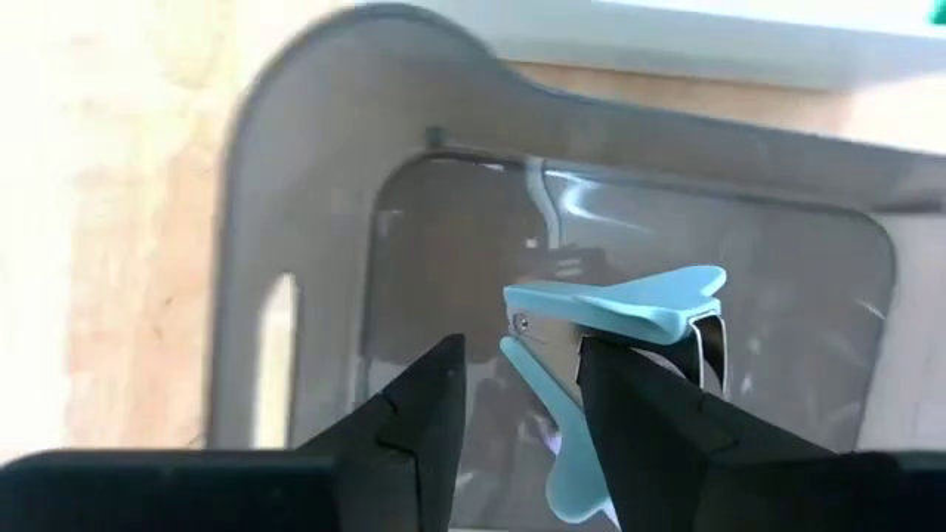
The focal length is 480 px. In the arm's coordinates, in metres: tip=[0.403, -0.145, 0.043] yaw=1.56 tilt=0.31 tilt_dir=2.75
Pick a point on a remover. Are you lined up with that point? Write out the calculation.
Remover: at (614, 319)
Going straight down, the gripper lands at: (514, 343)
Error right in the image ≈ 0.017 m
Error up in the image ≈ 0.009 m
Image right, in the arm's axes = (cos(yaw), sin(yaw)) = (cos(1.56), sin(1.56)) = (0.011, 1.000)
Image up, in the arm's axes = (-sin(yaw), cos(yaw)) = (-1.000, 0.011)
Move = error right × image right + error up × image up = 0.017 × (0.011, 1.000) + 0.009 × (-1.000, 0.011) = (-0.009, 0.017) m
New position = tip + move = (0.403, -0.145) + (-0.009, 0.017) = (0.394, -0.128) m
Distance to move = √((-0.009)² + 0.017²) = 0.019 m
Lined up (within 0.02 m)? 0.019 < 0.02, so yes
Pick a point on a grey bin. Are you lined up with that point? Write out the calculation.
Grey bin: at (296, 192)
Going straight down, the gripper lands at: (514, 343)
Error right in the image ≈ -0.058 m
Error up in the image ≈ 0.038 m
Image right, in the arm's axes = (cos(yaw), sin(yaw)) = (cos(1.56), sin(1.56)) = (0.011, 1.000)
Image up, in the arm's axes = (-sin(yaw), cos(yaw)) = (-1.000, 0.011)
Move = error right × image right + error up × image up = -0.058 × (0.011, 1.000) + 0.038 × (-1.000, 0.011) = (-0.039, -0.058) m
New position = tip + move = (0.403, -0.145) + (-0.039, -0.058) = (0.364, -0.203) m
Distance to move = √((-0.039)² + (-0.058)²) = 0.070 m
Lined up (within 0.02 m)? 0.070 ≥ 0.02, so no
